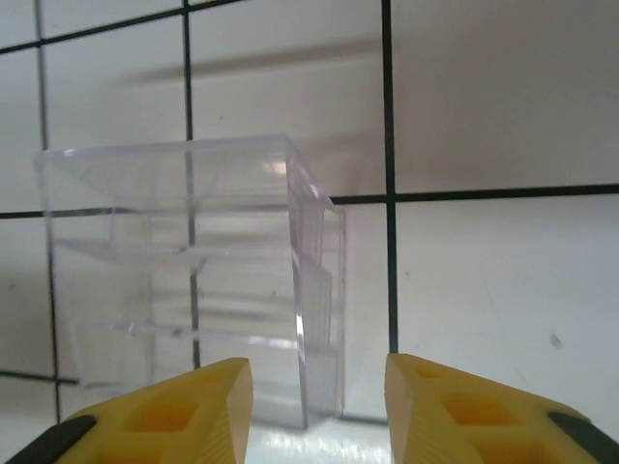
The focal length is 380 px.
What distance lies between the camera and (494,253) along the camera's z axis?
0.504ft

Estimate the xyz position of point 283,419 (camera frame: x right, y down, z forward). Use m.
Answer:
(-0.012, 0.089, 0.184)

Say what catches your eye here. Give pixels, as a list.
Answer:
- clear plastic tray [193,280]

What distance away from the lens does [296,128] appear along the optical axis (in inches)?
6.96

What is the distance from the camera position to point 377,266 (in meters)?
0.17

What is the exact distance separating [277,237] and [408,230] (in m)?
0.06

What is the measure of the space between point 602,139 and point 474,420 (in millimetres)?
127

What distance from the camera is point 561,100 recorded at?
144 mm

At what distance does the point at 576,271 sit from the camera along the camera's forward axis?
0.476 ft

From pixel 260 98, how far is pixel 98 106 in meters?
0.10

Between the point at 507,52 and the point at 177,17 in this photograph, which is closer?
the point at 507,52

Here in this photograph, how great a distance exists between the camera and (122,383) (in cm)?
21.3

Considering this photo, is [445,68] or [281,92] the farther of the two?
[281,92]

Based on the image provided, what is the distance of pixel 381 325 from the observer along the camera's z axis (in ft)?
0.55

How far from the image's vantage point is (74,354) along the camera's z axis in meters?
0.22

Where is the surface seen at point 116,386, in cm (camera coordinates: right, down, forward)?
(-10.9, 8.5, 21.5)

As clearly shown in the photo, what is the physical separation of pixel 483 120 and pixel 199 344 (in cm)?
16.9

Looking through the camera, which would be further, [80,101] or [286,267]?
[80,101]
